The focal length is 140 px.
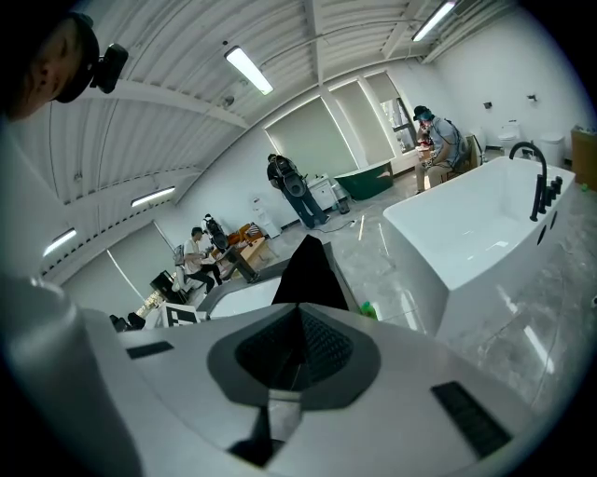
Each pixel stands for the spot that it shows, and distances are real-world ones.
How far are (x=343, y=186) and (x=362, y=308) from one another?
2.676 m

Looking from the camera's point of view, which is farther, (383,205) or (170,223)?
(170,223)

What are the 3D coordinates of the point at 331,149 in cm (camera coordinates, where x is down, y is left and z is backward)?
(-203.8, -78.2, -300.7)

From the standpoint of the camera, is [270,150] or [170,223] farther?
[170,223]

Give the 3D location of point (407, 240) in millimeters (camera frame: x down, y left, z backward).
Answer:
(30, -535, -593)

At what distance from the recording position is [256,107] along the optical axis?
7.867 feet

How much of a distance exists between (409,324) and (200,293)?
4.171 meters

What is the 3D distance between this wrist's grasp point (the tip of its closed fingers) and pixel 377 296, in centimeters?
118.1

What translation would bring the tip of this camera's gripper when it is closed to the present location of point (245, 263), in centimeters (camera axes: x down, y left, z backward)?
(8.2, 24.5, -52.9)

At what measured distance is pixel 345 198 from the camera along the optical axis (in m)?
3.286

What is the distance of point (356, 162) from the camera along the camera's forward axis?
301.5 centimetres

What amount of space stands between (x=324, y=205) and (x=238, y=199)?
239.7 cm

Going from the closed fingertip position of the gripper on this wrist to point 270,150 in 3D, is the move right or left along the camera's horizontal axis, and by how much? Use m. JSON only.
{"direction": "left", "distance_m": 0.678}

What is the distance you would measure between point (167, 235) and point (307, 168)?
4.743 meters

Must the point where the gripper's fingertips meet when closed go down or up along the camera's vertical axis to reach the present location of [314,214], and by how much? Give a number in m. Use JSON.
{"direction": "up", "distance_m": 0.456}

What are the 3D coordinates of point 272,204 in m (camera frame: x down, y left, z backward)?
(-0.817, 0.699, -3.697)

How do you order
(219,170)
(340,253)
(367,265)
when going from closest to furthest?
(367,265), (340,253), (219,170)

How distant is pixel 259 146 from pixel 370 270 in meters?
3.567

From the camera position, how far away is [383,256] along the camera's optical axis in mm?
1309

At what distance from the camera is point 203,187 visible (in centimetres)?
368.9

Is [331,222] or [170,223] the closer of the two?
[331,222]

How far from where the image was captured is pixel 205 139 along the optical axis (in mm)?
2406

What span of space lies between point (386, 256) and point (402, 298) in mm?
517

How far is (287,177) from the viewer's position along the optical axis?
2.398 metres

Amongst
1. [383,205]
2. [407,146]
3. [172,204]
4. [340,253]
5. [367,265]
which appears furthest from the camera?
[172,204]

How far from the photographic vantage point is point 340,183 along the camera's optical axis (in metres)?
2.890

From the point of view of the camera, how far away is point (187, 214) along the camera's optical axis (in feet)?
13.582
